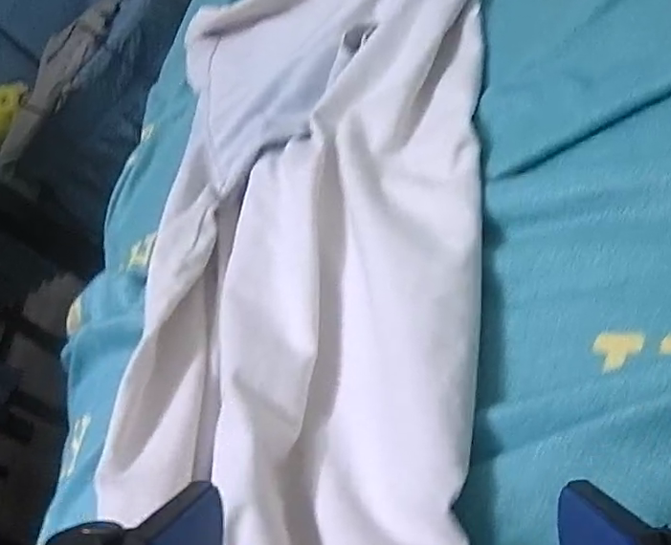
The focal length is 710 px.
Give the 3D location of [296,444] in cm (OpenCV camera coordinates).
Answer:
(-1.5, 6.4, 26.0)

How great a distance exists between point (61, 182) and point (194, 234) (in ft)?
3.006

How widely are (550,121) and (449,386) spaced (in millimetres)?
134

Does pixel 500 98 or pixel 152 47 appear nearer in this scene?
pixel 500 98

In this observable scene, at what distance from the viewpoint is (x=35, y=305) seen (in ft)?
5.350

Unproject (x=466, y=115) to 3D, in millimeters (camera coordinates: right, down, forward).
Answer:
(60, -74, 324)

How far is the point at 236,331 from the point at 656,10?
24.9 cm

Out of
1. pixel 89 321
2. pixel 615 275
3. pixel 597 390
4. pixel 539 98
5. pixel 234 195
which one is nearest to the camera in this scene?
pixel 597 390

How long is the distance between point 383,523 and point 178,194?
29.5 centimetres

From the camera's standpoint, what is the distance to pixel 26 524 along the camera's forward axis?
140.3 cm

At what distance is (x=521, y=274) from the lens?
0.878 ft

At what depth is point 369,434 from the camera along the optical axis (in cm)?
24.5

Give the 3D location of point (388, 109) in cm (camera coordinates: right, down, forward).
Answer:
(2.6, -8.4, 35.9)

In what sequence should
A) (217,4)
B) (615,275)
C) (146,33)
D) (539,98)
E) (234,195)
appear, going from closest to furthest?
(615,275), (539,98), (234,195), (217,4), (146,33)

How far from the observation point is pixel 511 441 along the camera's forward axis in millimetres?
228

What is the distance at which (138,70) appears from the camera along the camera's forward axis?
3.650 ft

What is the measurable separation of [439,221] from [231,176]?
0.180m

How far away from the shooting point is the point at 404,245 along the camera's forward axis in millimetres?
284

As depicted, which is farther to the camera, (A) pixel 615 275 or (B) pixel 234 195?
(B) pixel 234 195

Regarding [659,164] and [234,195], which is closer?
[659,164]

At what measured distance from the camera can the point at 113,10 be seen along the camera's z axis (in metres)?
1.222

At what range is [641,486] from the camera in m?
0.189

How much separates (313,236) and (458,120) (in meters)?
0.087
